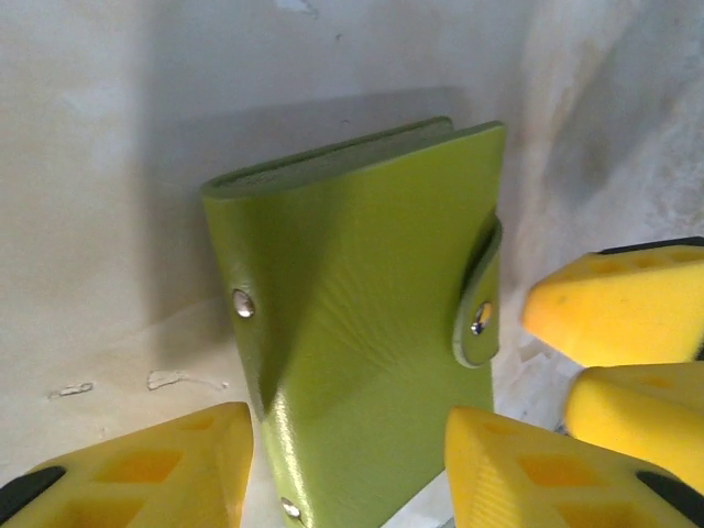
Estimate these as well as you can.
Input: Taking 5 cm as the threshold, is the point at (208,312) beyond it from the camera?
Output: yes
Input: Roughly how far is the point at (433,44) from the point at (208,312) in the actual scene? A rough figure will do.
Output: roughly 9 cm
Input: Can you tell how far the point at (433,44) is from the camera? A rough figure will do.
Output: 11 cm from the camera.
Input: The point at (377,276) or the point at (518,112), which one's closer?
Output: The point at (377,276) is in front.
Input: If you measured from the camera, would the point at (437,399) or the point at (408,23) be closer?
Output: Pretty sure it's the point at (408,23).
